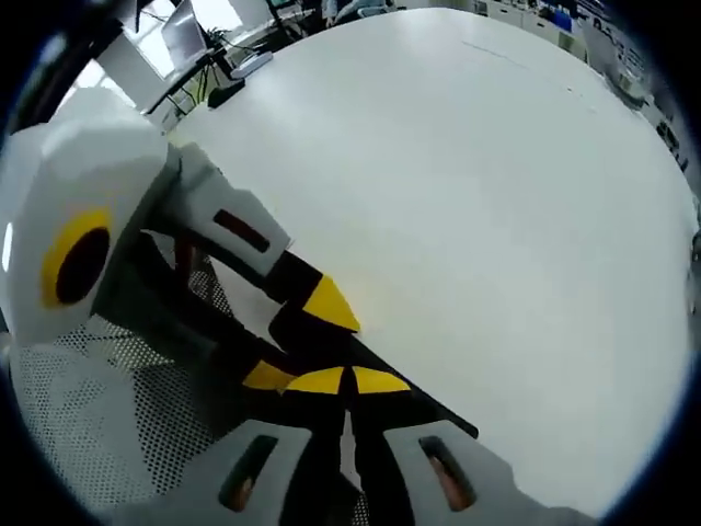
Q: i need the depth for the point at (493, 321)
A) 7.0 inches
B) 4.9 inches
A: B
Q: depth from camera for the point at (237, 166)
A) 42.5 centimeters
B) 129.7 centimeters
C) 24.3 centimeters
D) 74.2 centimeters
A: C
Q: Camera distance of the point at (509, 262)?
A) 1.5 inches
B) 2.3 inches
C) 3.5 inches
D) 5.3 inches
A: D
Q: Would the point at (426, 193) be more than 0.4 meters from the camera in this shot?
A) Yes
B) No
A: B
